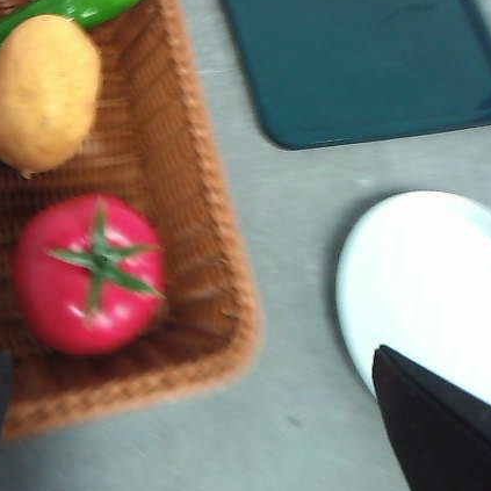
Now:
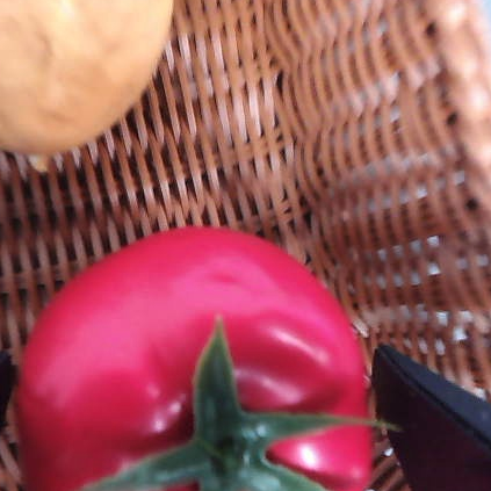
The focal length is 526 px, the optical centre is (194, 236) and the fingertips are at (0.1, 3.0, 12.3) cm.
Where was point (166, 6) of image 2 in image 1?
[88, 118]
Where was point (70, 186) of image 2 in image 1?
[34, 197]
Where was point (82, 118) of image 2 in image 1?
[52, 153]
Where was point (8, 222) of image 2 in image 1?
[1, 209]
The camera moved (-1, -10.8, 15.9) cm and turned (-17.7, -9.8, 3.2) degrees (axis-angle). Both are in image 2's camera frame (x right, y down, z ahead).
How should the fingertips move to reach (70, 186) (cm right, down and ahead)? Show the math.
Match in image 1: (34, 197)
Lens distortion: small
With the camera's turn undone = (34, 197) rotated by (17.7, 9.8, -3.2) degrees = (115, 36)
Shift in y = 36 − 186 = -150 px
Pixels from centre = 36 − 236 = -200 px
Depth = (focal length × move down − pixels from centre × move ahead) ÷ shift = (526 × (-10.8) − (-200) × 15.9) ÷ (-150) = (-5680.8 − (-3180)) ÷ (-150) = -2500.8 ÷ (-150) = 16.7 cm
Right of the camera = (x − centre x) × depth ÷ focal length = (70 − 194) × 16.7 ÷ 526 = -3.9 cm
Down from the camera = (y − centre y) × depth ÷ focal length = (186 − 236) × 16.7 ÷ 526 = -1.6 cm
Offset = (right, down, depth) − fingertips = (-3.9, -1.6, 16.7) − (0.1, 3.0, 12.3) = (-4.0, -4.6, 4.4) cm
If I closed now, would that point be between the fingertips? no
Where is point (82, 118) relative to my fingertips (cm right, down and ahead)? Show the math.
Match in image 1: (52, 153)
Lens distortion: small
With the camera's turn undone = (52, 153) rotated by (17.7, 9.8, -3.2) degrees = (127, -16)
Shift in y = -16 − 118 = -134 px
Pixels from centre = -16 − 236 = -252 px
Depth = (focal length × move down − pixels from centre × move ahead) ÷ shift = (526 × (-10.8) − (-252) × 15.9) ÷ (-134) = (-5680.8 − (-4006.8)) ÷ (-134) = -1674 ÷ (-134) = 12.5 cm
Right of the camera = (x − centre x) × depth ÷ focal length = (82 − 194) × 12.5 ÷ 526 = -2.7 cm
Down from the camera = (y − centre y) × depth ÷ focal length = (118 − 236) × 12.5 ÷ 526 = -2.8 cm
Offset = (right, down, depth) − fingertips = (-2.7, -2.8, 12.5) − (0.1, 3.0, 12.3) = (-2.8, -5.8, 0.2) cm
If I closed now, would that point be between the fingertips? no
